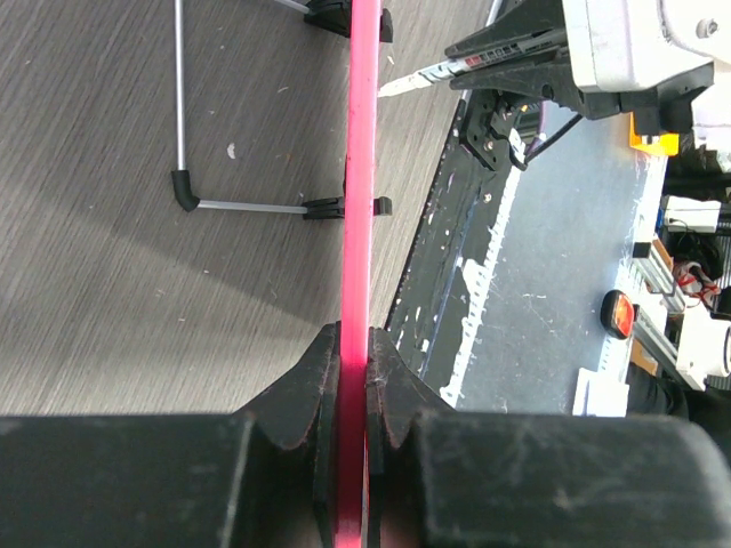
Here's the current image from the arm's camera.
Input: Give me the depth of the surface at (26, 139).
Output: 25.1 cm from the camera.
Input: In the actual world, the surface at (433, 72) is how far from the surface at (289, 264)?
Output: Looks like 16.6 cm.
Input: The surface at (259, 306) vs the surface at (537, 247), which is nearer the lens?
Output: That would be the surface at (259, 306).
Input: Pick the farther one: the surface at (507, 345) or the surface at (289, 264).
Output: That would be the surface at (507, 345).
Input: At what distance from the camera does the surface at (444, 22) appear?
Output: It's roughly 48.5 cm from the lens.
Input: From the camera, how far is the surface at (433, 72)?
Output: Estimated at 29.3 cm.
